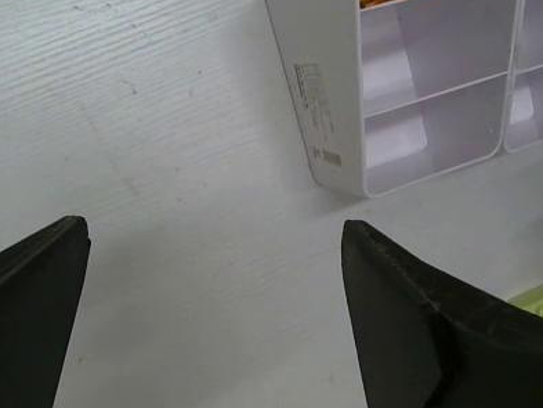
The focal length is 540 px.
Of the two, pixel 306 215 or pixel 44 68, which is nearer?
pixel 44 68

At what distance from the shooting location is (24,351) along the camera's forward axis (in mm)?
106

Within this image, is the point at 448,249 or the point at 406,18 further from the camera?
the point at 448,249

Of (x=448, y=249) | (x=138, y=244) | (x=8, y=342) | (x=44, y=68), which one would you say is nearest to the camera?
(x=8, y=342)

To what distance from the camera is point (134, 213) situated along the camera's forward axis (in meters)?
0.337

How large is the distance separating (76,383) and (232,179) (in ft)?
0.531

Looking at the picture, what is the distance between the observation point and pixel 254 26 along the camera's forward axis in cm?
34.9

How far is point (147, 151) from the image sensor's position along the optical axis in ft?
1.101

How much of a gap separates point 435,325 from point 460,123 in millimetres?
294

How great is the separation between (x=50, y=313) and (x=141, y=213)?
0.728 ft

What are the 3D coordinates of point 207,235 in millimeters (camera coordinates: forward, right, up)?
(354, -42, -20)

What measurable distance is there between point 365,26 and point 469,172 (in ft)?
0.441

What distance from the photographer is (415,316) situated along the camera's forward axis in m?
0.091

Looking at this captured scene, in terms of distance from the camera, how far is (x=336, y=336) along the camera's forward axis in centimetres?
39.2

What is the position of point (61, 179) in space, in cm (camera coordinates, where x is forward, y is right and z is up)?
(32.1, -12.8, 1.5)

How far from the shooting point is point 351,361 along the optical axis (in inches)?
15.65

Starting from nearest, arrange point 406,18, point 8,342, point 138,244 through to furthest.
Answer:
point 8,342, point 138,244, point 406,18

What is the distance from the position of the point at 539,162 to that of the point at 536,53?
0.276 ft

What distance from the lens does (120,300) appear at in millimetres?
340

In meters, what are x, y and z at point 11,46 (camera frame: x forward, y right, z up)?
(0.303, -0.153, 0.093)

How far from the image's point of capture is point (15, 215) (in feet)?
1.032

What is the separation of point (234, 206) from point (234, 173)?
0.022 m

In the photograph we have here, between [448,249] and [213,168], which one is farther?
[448,249]
